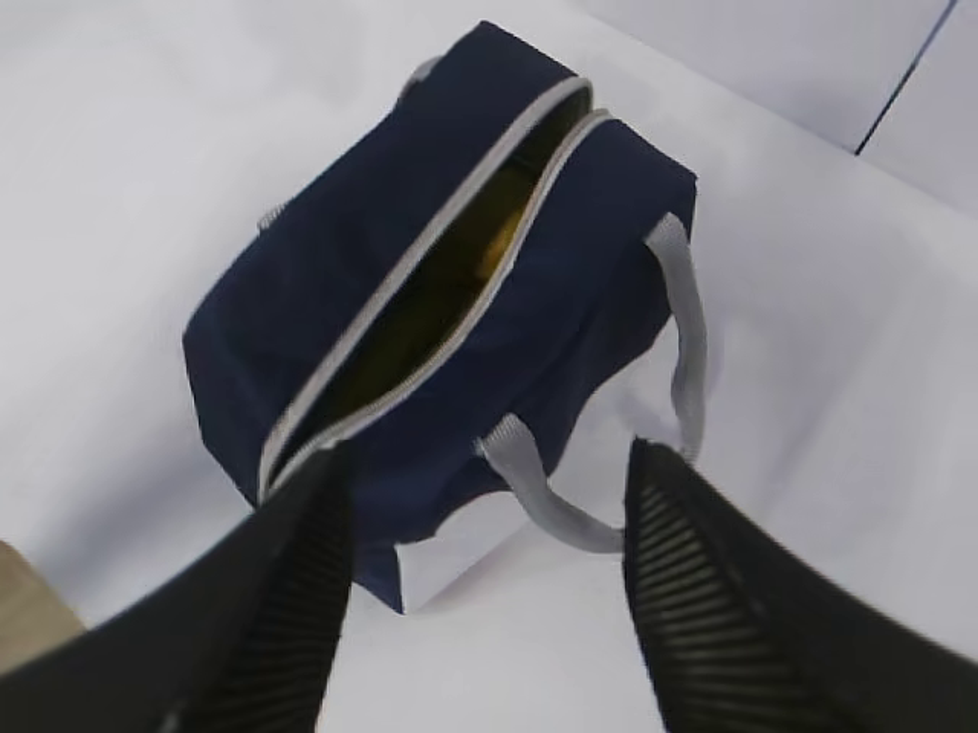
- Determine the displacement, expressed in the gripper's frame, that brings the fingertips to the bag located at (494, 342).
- 0.6 cm to the right / 4.9 cm down / 16.4 cm forward
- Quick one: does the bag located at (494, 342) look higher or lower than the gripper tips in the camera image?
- Higher
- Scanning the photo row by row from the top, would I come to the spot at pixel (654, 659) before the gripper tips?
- No
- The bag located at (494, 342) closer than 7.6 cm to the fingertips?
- No
